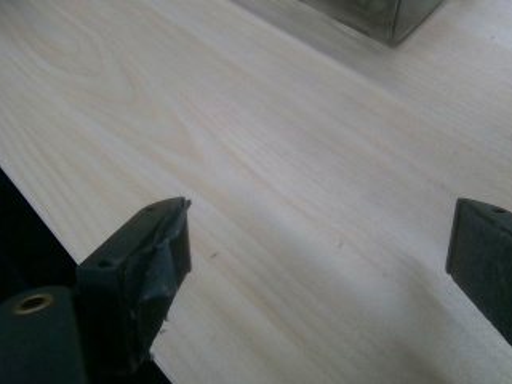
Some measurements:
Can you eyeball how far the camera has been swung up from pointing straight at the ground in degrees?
around 27°

